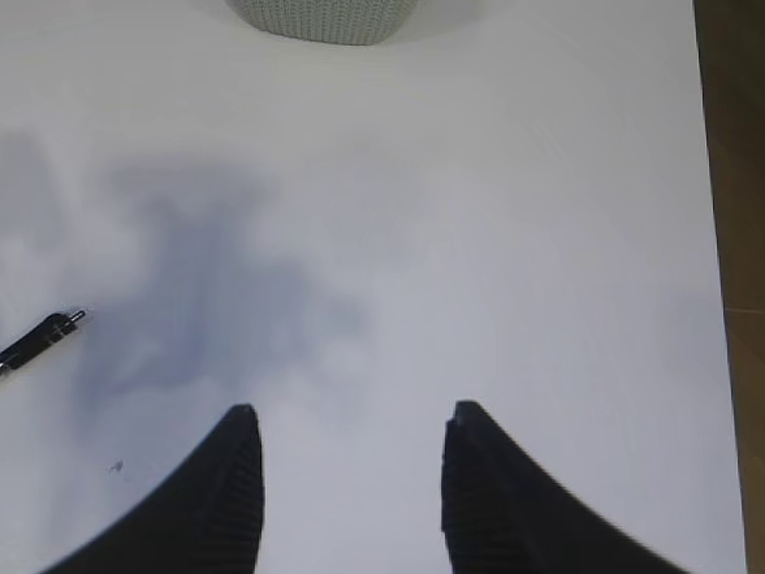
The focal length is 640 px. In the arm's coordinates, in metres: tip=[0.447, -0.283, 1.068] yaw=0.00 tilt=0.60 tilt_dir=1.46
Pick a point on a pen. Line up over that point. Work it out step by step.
Pen: pixel (60, 324)
Going straight down, the gripper lands at: (310, 406)
Gap right in the picture ≈ -0.152 m
Gap up in the picture ≈ 0.053 m
Picture right, in the arm's axes = (cos(yaw), sin(yaw)) = (cos(0.00), sin(0.00)) = (1.000, 0.000)
Picture up, in the arm's axes = (-sin(yaw), cos(yaw)) = (0.000, 1.000)
Move = gap right * picture right + gap up * picture up = -0.152 * (1.000, 0.000) + 0.053 * (0.000, 1.000) = (-0.152, 0.053) m
Target = tip + move = (0.447, -0.283) + (-0.152, 0.053) = (0.295, -0.230) m
Length of the move = sqrt((-0.152)^2 + 0.053^2) = 0.161 m
Lined up already (within 0.02 m)? 0.161 >= 0.02, so no
